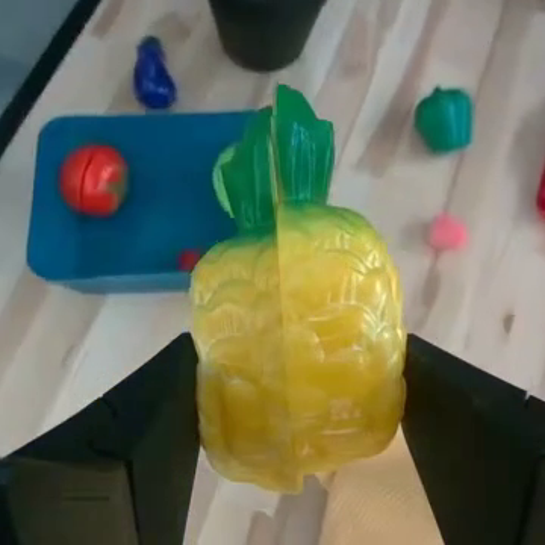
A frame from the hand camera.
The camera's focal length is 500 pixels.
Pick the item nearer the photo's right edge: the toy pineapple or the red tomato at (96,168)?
the toy pineapple
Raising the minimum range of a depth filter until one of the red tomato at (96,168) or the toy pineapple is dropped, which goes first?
the toy pineapple
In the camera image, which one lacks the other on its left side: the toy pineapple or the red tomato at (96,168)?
the red tomato
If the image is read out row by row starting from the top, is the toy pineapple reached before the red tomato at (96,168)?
no
